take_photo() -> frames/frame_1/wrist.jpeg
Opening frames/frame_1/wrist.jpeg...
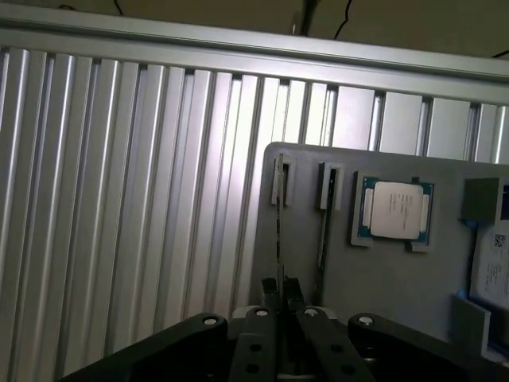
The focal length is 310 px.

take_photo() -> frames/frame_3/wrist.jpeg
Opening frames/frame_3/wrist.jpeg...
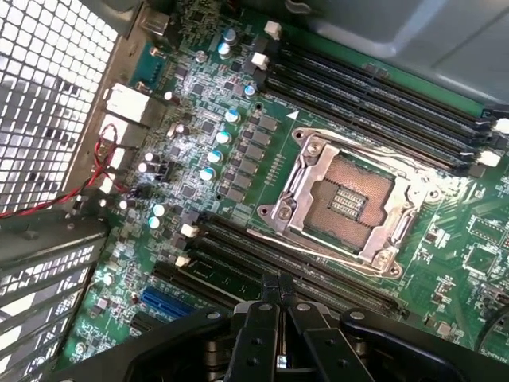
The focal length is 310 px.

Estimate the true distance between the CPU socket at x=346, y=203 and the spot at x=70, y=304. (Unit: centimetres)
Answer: 20.3
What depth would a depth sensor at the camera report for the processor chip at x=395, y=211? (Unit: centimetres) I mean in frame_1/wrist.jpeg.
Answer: 23.8
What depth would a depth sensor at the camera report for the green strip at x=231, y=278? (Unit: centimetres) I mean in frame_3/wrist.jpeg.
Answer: 20.5
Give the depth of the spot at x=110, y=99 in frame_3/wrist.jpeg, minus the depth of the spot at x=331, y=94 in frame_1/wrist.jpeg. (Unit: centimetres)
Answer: -7.2
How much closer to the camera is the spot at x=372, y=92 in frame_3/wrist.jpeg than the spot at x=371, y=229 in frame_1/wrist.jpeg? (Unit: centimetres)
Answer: 4.4
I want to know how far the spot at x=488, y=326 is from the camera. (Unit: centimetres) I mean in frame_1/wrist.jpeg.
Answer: 21.0
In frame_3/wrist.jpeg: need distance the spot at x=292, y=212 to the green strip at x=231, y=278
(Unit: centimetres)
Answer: 5.9
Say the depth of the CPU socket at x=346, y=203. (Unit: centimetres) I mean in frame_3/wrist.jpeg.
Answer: 20.4
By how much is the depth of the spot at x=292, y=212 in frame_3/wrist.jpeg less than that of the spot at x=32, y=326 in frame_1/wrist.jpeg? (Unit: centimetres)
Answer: 6.0
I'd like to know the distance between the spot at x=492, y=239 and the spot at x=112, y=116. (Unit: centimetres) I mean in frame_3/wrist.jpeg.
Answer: 24.9
